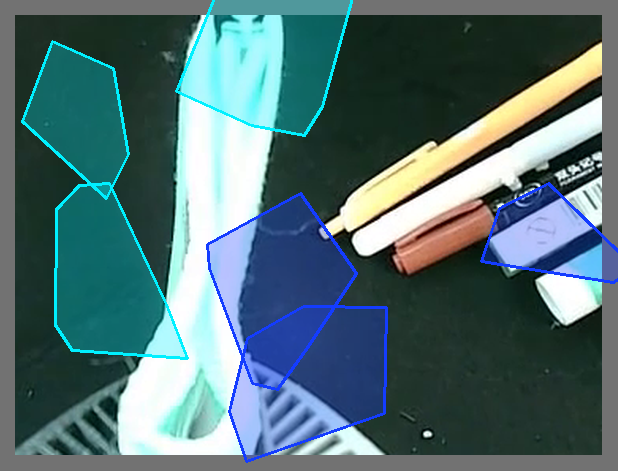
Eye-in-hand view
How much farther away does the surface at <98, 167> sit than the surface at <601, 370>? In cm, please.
about 5.9 centimeters
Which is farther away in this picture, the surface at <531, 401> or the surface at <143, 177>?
the surface at <143, 177>
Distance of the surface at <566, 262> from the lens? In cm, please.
about 29.2 centimeters
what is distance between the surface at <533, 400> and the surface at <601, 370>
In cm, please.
about 2.8 centimeters
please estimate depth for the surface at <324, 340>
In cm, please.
about 31.1 centimeters
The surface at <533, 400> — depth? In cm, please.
about 29.1 centimeters
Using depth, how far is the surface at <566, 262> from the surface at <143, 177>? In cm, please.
about 19.0 centimeters
